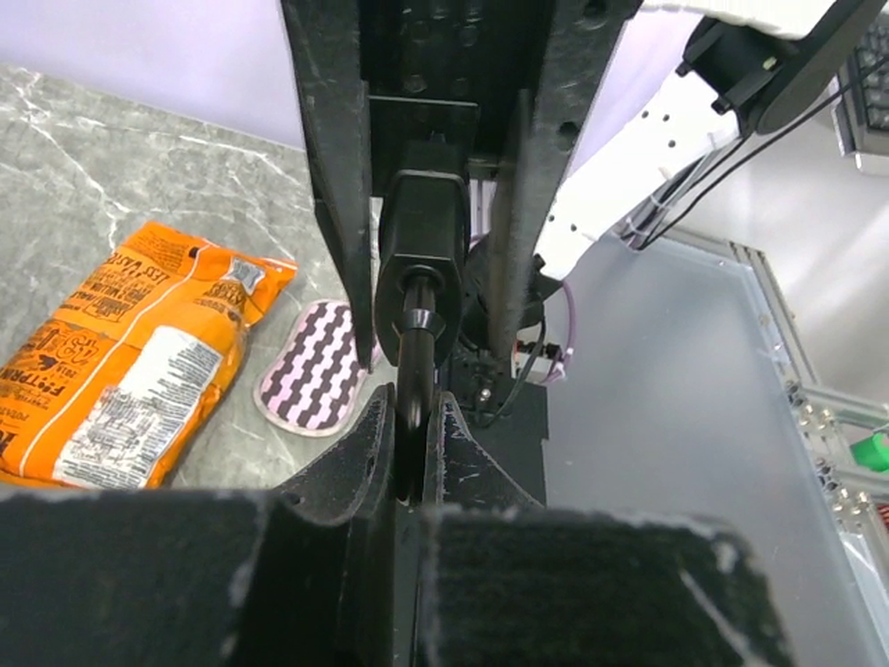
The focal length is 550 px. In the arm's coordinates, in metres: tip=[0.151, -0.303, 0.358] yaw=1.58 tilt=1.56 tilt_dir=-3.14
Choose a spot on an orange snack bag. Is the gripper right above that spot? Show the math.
Orange snack bag: at (109, 388)
Where the gripper would land: (421, 401)
Error right in the image ≈ -0.187 m
Error up in the image ≈ 0.156 m
Image right, in the arm's axes = (cos(yaw), sin(yaw)) = (cos(1.58), sin(1.58)) = (-0.009, 1.000)
Image up, in the arm's axes = (-sin(yaw), cos(yaw)) = (-1.000, -0.009)
Move = error right × image right + error up × image up = -0.187 × (-0.009, 1.000) + 0.156 × (-1.000, -0.009) = (-0.154, -0.188) m
Goal = tip + move = (0.151, -0.303) + (-0.154, -0.188) = (-0.003, -0.491) m
Length of the move = √((-0.154)² + (-0.188)²) = 0.243 m
Lined up (within 0.02 m)? 0.243 ≥ 0.02, so no
